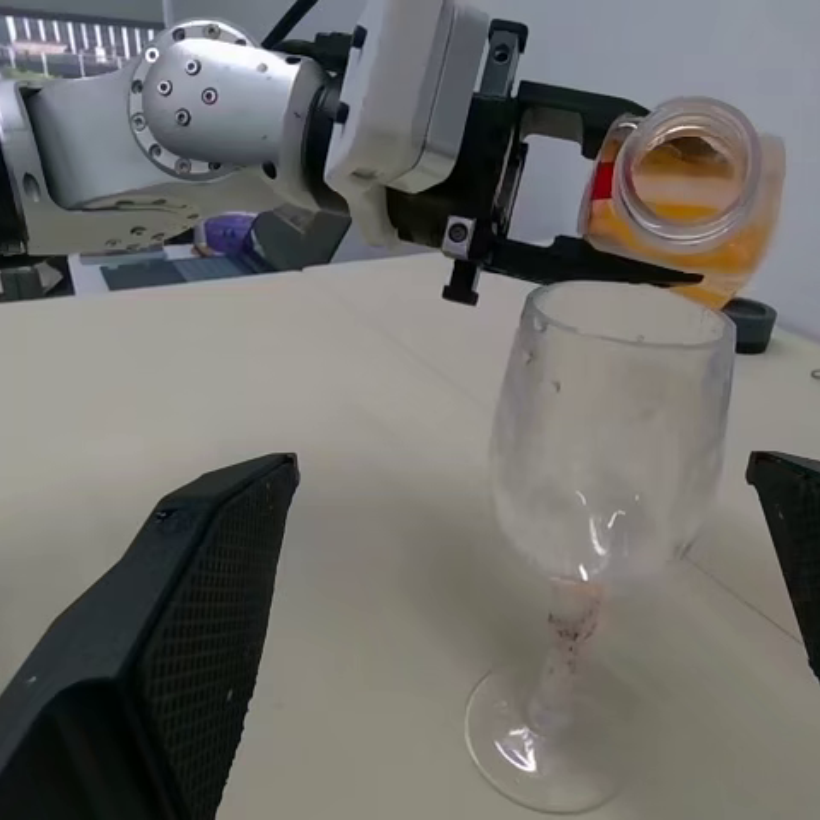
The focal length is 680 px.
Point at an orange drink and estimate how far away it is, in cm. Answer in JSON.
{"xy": [684, 205], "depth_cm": 20.3}
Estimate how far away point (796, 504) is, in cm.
9.1
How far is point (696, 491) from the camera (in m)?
0.200
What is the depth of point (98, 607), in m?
0.062
